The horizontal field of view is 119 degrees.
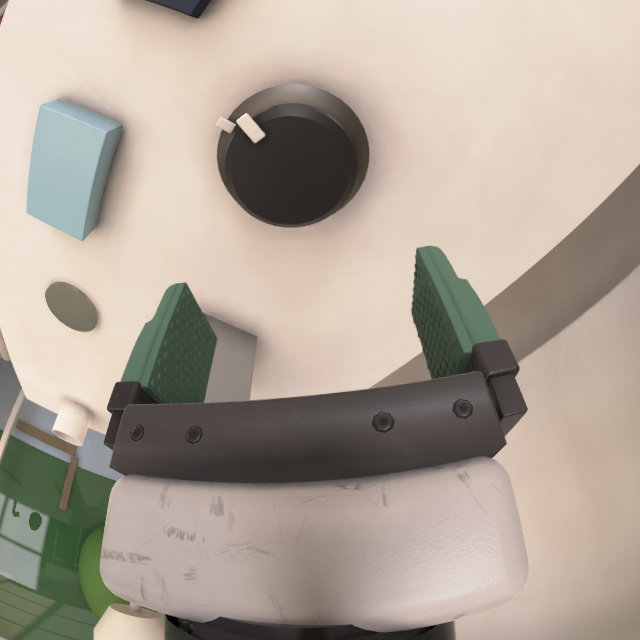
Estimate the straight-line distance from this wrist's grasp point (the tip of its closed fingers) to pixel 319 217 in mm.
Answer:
105

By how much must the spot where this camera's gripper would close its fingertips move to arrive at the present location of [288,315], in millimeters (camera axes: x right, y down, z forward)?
(-33, 4, 257)

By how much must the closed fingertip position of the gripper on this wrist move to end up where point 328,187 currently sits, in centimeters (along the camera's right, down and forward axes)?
(1.3, -8.1, 6.6)

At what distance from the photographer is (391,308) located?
0.385 m

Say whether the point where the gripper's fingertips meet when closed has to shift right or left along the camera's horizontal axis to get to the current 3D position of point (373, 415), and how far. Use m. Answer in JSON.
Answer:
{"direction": "right", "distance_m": 0.018}

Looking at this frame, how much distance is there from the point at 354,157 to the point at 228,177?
0.286 feet

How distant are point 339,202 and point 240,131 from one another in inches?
3.35

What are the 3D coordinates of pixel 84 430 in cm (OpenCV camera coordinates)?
(-58.4, 27.4, 57.0)

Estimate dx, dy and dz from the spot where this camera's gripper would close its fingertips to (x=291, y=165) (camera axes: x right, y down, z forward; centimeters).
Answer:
(-1.2, -9.2, 5.4)

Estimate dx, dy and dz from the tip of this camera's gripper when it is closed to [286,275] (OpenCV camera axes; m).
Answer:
(-0.031, -0.040, 0.212)

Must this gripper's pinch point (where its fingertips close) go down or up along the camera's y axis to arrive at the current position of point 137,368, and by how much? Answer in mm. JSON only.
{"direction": "down", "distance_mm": 26}

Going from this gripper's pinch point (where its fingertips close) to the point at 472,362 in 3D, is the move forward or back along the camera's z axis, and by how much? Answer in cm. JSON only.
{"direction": "back", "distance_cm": 5.3}

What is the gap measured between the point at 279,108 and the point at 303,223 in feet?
0.281

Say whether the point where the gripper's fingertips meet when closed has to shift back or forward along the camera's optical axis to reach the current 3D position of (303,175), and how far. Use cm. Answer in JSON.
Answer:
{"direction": "forward", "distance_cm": 5.9}

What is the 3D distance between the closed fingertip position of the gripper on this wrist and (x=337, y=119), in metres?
0.144

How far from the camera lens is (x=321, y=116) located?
164mm

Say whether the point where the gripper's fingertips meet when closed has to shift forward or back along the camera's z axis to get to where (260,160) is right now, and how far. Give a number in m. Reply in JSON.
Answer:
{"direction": "forward", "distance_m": 0.050}

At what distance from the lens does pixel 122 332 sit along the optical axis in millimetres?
402

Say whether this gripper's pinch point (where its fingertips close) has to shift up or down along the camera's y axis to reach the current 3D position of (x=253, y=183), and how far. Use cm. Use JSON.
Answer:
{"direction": "up", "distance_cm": 8.3}

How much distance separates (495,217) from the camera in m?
0.288
